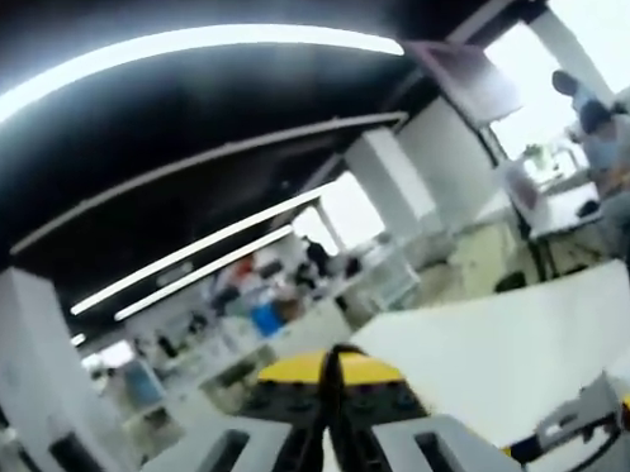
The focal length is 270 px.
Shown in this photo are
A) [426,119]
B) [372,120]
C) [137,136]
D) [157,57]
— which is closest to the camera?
[157,57]

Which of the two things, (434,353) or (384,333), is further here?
(384,333)

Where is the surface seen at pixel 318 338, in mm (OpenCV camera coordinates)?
(31, 1002, 2514)

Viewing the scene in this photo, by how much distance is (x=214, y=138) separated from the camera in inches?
114.70

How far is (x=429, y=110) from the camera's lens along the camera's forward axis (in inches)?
180.21

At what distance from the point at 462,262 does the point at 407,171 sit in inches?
77.15

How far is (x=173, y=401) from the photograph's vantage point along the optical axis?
5.754ft

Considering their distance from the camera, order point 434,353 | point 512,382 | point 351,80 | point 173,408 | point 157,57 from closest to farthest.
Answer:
point 512,382, point 434,353, point 157,57, point 173,408, point 351,80

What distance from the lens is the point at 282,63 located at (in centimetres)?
240.6

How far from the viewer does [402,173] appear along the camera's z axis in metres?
4.553

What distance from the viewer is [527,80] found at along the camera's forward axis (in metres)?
2.712

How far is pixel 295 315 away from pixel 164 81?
8.405ft

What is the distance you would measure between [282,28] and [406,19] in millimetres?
2111

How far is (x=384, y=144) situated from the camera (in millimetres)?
4625

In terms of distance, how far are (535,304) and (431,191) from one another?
16.717 feet

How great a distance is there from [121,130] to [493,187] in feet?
18.496

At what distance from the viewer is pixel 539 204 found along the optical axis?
2.536 feet

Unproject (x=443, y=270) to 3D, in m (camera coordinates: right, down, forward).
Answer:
(1.820, 0.486, 3.531)

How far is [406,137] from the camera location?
203.81 inches

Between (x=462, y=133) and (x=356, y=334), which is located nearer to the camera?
(x=356, y=334)

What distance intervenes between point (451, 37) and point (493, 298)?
3944mm

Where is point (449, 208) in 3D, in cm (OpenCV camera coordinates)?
(274.3, -58.2, 504.0)

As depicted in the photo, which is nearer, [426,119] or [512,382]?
[512,382]
